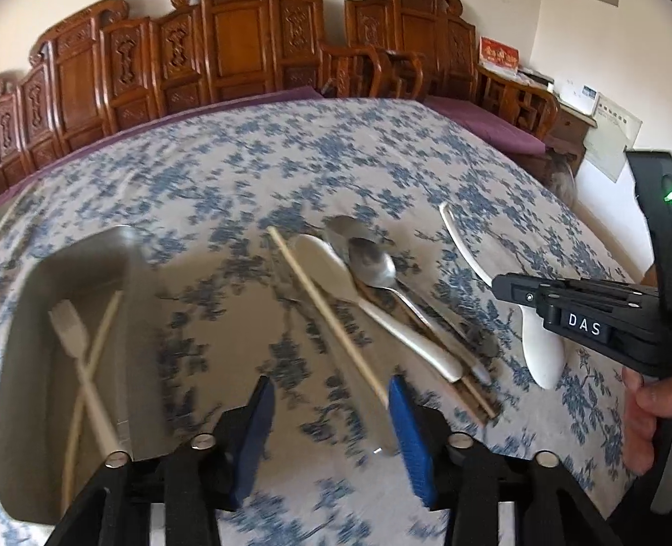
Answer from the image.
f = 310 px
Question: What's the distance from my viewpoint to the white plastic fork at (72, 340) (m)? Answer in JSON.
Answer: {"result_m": 0.168}

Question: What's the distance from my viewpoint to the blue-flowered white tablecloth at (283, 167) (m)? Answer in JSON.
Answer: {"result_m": 0.356}

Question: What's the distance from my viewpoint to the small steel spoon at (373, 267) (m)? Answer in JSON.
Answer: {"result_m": 0.226}

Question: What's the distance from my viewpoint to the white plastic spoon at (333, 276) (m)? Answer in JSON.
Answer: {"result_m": 0.227}

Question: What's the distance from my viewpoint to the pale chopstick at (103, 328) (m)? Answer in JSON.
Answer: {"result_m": 0.184}

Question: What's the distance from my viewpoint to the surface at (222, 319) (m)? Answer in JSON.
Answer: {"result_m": 0.204}

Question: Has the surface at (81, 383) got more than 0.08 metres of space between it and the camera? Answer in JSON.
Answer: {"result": true}

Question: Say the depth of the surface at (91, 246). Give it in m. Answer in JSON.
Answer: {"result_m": 0.189}

